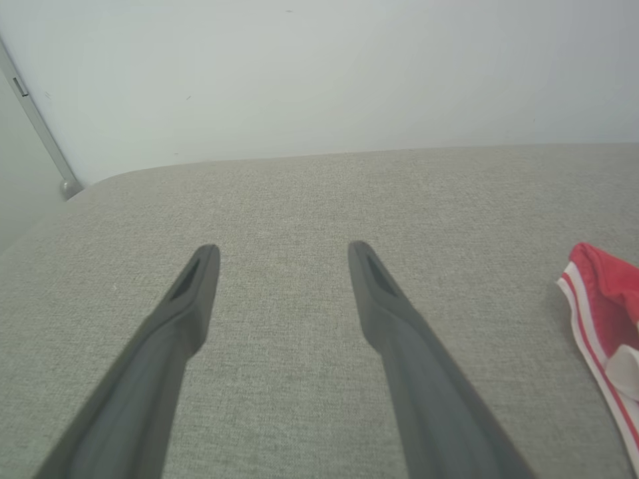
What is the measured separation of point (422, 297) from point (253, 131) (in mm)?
519

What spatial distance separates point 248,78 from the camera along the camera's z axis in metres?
0.565

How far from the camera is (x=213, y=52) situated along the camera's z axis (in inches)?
21.30

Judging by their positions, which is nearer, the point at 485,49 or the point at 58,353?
the point at 58,353

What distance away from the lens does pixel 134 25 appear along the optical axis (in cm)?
52.1

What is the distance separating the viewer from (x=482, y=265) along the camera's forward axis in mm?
235

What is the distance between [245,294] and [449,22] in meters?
0.521

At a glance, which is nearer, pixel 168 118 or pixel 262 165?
pixel 262 165

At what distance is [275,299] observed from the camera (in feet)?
0.738

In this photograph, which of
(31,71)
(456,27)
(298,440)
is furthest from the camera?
(31,71)

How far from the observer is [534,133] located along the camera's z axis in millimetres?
583

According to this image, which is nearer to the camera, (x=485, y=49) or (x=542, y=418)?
(x=542, y=418)

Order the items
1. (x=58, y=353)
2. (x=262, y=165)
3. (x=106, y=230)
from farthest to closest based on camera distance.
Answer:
(x=262, y=165)
(x=106, y=230)
(x=58, y=353)

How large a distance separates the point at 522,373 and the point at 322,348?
0.108 metres

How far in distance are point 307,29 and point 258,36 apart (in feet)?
0.271

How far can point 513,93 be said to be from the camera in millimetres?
545

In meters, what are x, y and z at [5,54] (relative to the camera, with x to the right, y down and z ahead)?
(-0.612, -0.362, 0.554)

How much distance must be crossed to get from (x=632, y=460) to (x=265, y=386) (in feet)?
0.573

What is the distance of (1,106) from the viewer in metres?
0.556

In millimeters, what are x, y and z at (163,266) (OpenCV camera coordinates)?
(-128, 22, 260)

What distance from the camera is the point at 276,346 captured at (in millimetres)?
197

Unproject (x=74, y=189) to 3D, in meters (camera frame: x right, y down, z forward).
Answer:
(-0.587, -0.118, 0.727)
